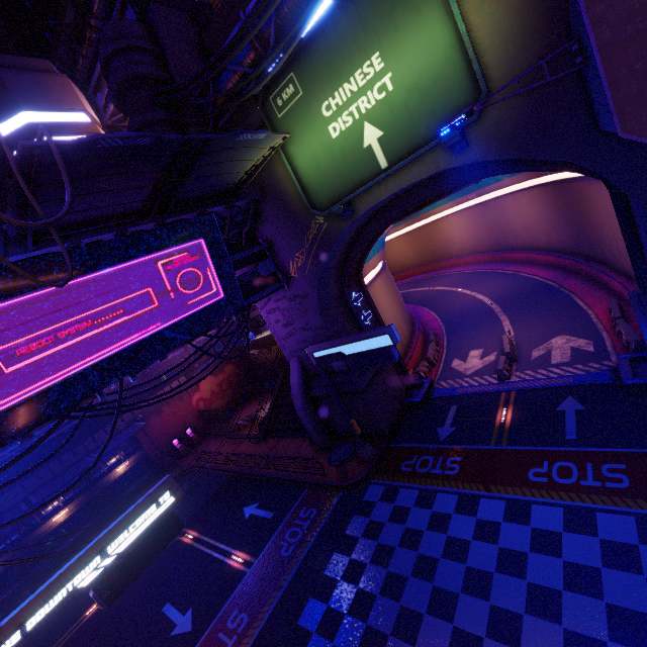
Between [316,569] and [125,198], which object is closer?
[125,198]

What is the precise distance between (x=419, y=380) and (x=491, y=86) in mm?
17219

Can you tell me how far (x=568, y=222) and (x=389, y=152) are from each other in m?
22.2

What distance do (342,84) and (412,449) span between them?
1698 centimetres

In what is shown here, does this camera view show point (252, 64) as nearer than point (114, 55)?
Yes

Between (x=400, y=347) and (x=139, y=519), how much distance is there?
19707 mm

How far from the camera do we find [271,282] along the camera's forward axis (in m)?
17.9

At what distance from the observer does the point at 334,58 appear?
37.6 ft

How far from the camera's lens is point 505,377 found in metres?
18.8

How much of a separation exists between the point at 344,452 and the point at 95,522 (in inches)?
922

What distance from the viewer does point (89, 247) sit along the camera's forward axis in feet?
33.3

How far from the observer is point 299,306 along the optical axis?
18828mm

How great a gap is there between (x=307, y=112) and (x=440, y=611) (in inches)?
713

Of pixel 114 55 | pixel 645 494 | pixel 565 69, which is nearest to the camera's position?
pixel 565 69

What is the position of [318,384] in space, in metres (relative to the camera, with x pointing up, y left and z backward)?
(-3.88, 0.29, -20.52)

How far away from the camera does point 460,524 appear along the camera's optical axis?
1239cm

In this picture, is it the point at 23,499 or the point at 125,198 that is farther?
the point at 23,499

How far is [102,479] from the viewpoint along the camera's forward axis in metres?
28.0

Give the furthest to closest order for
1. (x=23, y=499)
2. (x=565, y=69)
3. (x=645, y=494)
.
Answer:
(x=23, y=499) → (x=645, y=494) → (x=565, y=69)

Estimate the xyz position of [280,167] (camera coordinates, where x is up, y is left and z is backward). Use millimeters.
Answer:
(7408, 2038, -15344)

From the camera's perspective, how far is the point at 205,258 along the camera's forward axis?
13.6 meters

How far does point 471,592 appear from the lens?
10188 mm

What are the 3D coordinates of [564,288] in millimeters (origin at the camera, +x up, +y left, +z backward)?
(2778, -19203, -25766)
